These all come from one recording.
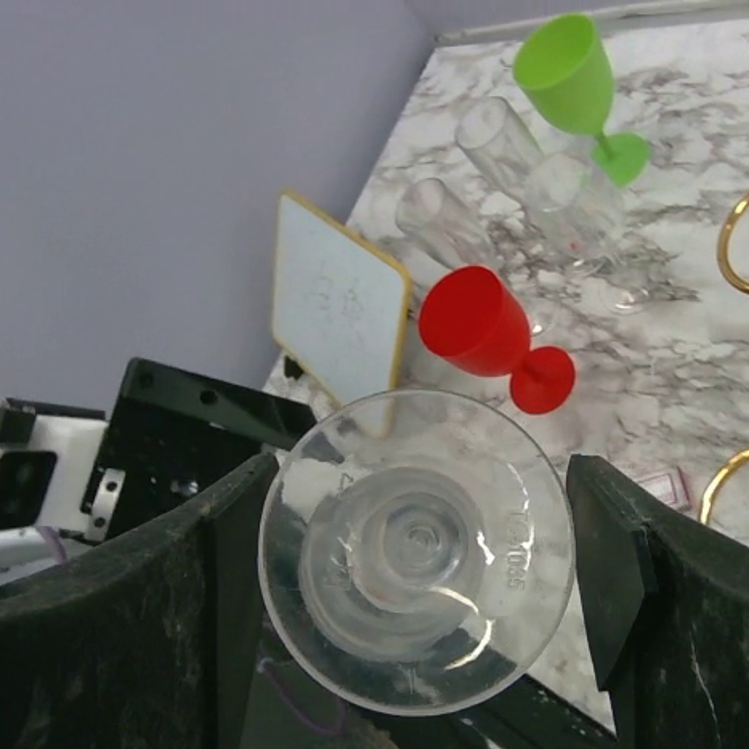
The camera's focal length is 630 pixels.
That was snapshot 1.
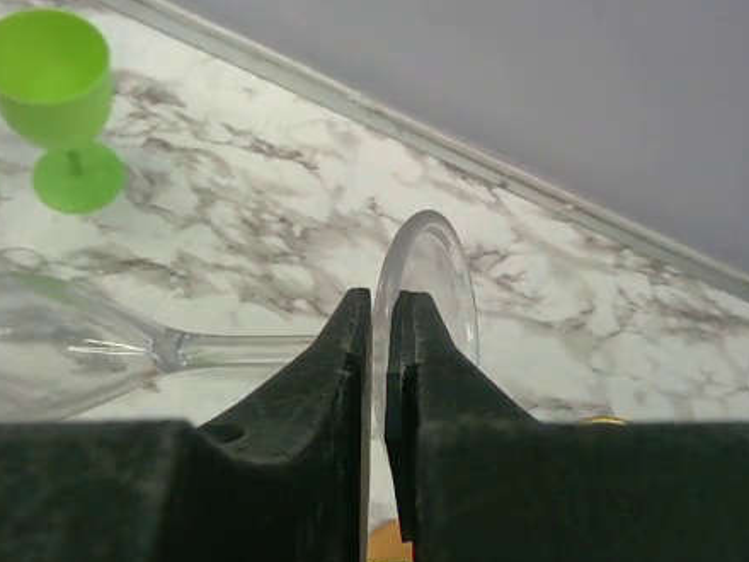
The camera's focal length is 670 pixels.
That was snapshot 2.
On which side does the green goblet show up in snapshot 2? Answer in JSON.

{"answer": "left"}

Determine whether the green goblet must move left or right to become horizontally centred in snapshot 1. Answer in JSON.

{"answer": "left"}

